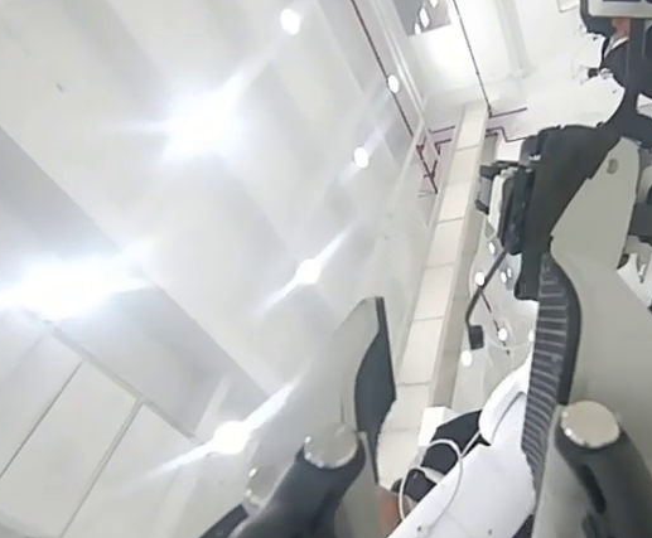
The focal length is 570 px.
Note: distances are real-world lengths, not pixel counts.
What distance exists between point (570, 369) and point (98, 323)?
428.6 cm

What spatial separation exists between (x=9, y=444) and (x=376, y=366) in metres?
4.140

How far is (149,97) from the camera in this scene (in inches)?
176.52

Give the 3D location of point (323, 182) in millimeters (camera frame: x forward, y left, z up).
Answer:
(5598, -50, 815)

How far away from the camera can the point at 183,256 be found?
4.514m

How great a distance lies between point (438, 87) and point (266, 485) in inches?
314.24

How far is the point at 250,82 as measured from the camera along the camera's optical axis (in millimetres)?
5135

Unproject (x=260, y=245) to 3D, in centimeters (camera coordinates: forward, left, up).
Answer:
(504.5, 48.3, 18.3)

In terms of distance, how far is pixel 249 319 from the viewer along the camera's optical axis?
4.867 meters

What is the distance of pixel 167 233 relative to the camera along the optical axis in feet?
14.621

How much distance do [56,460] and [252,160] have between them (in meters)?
2.661

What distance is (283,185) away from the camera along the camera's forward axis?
5.326 meters

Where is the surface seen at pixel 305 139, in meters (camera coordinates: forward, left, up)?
(5.603, 0.115, 1.216)

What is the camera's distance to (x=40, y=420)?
3.829 m

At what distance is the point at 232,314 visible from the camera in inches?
187.37

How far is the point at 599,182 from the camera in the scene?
0.565 feet

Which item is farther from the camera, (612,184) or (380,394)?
(612,184)

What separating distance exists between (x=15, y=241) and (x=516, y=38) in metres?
5.739

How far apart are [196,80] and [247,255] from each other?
1.412 meters
